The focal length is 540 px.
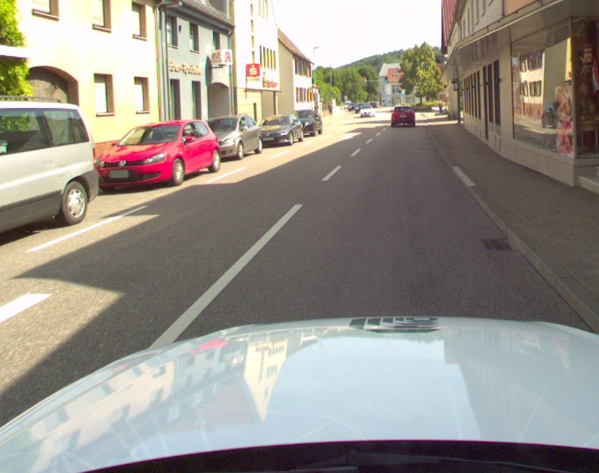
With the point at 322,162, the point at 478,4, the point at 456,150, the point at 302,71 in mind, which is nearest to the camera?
the point at 322,162

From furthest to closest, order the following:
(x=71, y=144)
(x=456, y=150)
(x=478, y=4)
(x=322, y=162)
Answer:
(x=478, y=4), (x=456, y=150), (x=322, y=162), (x=71, y=144)

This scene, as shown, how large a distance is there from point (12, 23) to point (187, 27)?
1143cm

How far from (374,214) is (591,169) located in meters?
3.78

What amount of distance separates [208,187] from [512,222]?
6.75 meters

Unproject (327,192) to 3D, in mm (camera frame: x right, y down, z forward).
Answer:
(558, -804, 10148)

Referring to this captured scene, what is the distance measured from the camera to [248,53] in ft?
108

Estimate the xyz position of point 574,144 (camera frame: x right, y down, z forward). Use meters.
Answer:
(4.56, -1.42, 8.35)

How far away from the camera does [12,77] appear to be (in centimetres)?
1323

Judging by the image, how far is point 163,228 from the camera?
24.9 feet

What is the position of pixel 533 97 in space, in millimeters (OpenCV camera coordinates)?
(5851, -3311, 12512)

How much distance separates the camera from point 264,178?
487 inches

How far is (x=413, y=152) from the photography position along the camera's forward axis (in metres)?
18.4

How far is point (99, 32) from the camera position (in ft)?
56.1

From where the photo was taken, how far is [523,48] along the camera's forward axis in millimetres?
11900

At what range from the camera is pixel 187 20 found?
23.6 m

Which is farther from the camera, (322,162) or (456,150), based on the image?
(456,150)

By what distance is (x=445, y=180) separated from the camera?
37.4 ft

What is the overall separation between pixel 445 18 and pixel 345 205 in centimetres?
4324

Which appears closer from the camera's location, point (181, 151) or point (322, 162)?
point (181, 151)

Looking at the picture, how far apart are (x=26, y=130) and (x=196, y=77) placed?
57.1 ft

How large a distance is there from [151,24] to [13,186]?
15.0 metres
